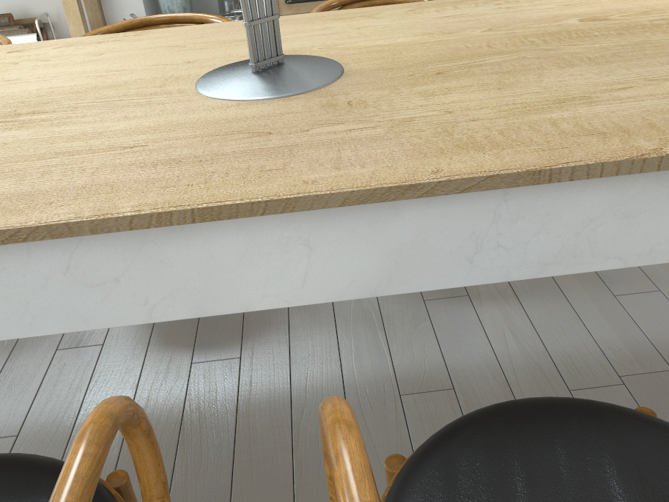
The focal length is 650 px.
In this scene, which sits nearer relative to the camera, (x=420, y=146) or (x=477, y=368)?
(x=420, y=146)

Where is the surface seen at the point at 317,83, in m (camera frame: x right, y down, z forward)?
(-0.03, -0.28, 1.08)

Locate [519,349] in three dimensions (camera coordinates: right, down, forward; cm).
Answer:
(47, 25, 167)

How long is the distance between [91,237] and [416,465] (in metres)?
0.48

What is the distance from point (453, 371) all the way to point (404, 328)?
21cm

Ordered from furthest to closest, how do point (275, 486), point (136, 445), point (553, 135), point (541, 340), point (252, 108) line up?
point (541, 340) → point (275, 486) → point (252, 108) → point (553, 135) → point (136, 445)

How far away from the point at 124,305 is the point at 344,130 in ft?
1.23

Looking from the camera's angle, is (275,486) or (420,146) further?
(275,486)

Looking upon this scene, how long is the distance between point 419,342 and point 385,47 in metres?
0.80

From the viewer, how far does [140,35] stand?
5.07 ft

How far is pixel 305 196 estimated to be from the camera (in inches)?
29.2

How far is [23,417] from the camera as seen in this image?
1615mm

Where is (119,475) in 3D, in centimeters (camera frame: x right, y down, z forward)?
(-28, 30, 86)

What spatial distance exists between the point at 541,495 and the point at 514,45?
0.80 metres

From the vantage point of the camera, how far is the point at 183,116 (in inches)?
39.5

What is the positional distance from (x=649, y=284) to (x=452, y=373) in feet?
2.24

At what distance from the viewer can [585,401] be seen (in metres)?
0.85

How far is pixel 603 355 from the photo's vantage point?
1625mm

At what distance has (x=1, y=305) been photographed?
835 mm

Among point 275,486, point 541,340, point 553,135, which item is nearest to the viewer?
point 553,135

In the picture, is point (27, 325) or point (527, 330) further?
point (527, 330)

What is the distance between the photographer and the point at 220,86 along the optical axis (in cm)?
110

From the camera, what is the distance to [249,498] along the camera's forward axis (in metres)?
1.36
